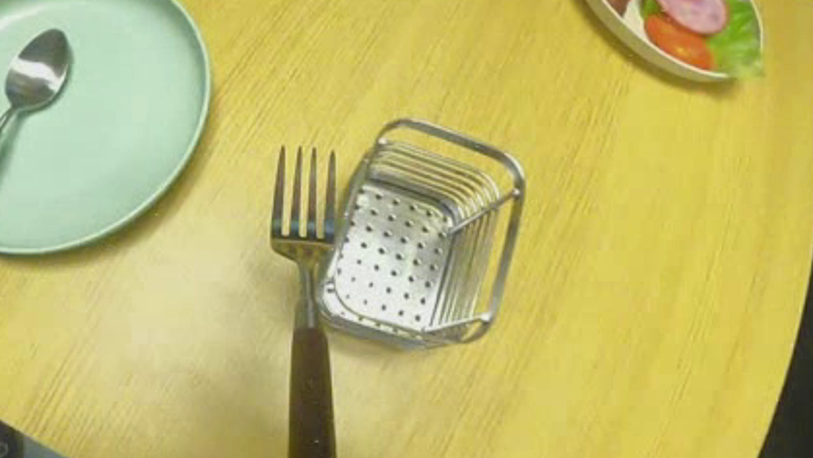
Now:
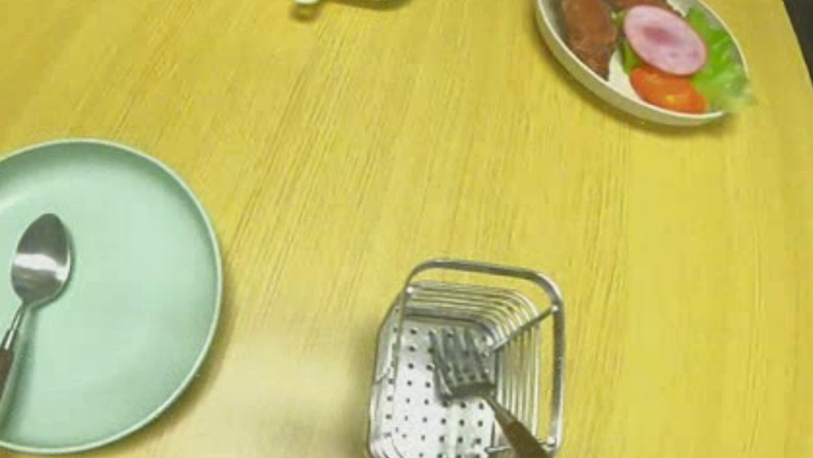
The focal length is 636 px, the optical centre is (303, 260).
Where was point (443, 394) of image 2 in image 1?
[393, 264]
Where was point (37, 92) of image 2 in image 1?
out of view
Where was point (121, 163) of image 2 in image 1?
out of view
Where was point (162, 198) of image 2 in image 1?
[167, 30]
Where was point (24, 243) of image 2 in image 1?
[26, 52]
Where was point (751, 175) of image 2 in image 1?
[742, 142]
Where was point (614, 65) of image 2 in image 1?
[632, 6]
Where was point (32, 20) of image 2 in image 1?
out of view
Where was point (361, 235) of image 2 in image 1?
[348, 101]
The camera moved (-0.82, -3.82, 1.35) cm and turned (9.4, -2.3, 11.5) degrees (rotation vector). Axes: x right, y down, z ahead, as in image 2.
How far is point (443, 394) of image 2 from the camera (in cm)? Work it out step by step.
Match in image 1: (393, 264)
Lens distortion: too large to triangulate
Estimated depth ≈ 34.2 cm
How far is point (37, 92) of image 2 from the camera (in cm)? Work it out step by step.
Match in image 1: out of view, so can't triangulate
Estimated depth ≈ 43.9 cm
